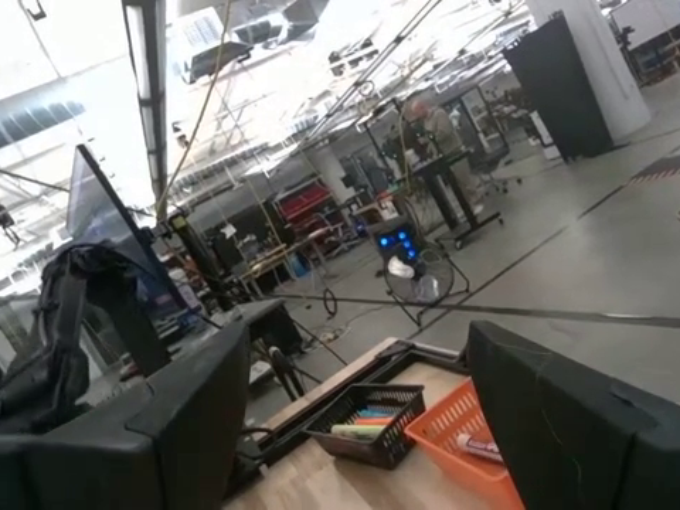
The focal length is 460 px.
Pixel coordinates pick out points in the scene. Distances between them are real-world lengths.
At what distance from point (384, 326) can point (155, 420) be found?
363.9 cm

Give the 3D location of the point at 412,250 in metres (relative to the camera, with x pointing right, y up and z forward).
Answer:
(0.605, 0.040, 3.910)

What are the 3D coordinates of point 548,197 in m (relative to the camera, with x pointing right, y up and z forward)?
(2.110, 0.580, 4.772)

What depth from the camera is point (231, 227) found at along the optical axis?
4.512 metres

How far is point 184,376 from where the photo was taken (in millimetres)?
75

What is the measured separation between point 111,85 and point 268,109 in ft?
5.239

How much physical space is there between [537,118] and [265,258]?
3.249 metres

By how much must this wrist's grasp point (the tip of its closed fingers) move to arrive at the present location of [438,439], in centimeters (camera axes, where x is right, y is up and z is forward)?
(10.4, -18.7, 40.5)

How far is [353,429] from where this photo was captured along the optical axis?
0.616 m

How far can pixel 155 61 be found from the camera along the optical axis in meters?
2.557

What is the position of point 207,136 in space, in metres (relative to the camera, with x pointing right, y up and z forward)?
(-1.300, 1.155, 4.425)

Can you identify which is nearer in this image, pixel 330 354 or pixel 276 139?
pixel 330 354

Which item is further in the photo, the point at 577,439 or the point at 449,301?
the point at 449,301

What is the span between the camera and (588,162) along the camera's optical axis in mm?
5240

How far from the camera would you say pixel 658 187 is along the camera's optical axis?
355.3cm

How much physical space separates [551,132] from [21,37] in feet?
15.652

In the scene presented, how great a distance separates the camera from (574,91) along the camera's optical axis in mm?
4774

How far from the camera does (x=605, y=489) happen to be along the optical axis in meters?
0.065

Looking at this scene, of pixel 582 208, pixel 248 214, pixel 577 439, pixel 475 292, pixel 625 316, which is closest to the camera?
pixel 577 439

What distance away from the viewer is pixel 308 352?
3.718 m

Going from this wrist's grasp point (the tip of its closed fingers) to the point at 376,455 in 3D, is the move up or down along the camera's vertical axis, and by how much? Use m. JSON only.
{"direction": "down", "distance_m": 0.220}

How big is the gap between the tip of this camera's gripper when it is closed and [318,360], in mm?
3438

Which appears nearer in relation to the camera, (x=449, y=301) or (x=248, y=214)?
(x=449, y=301)

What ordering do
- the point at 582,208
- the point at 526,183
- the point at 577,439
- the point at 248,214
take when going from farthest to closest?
the point at 526,183 → the point at 248,214 → the point at 582,208 → the point at 577,439

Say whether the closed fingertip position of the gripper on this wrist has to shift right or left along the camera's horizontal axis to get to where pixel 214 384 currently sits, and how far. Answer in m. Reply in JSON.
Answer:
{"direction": "left", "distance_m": 0.026}

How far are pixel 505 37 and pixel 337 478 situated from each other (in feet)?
17.468

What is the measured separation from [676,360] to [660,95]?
4.596 meters
